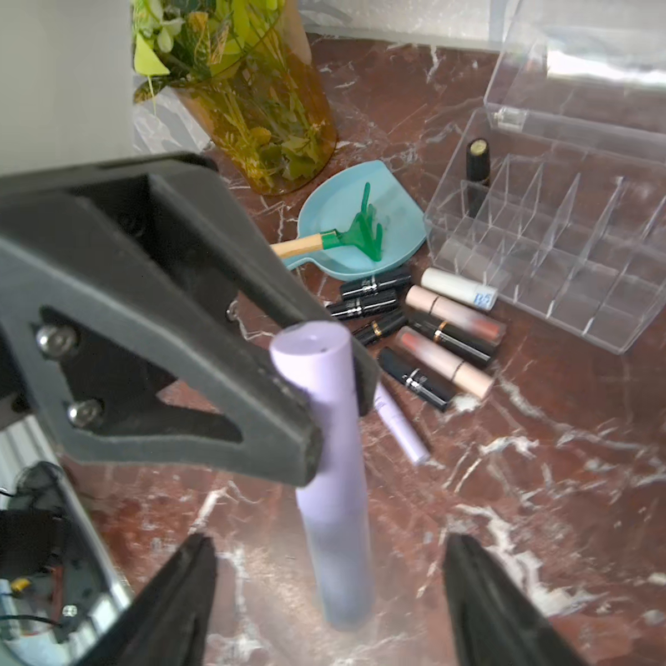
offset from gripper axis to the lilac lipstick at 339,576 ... 3 mm right; 5 mm down
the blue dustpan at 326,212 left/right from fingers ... 5 mm left
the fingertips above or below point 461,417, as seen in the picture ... below
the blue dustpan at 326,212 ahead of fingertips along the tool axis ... 414 mm
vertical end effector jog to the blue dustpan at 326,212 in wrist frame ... 7 mm up
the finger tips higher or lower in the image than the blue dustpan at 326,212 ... lower
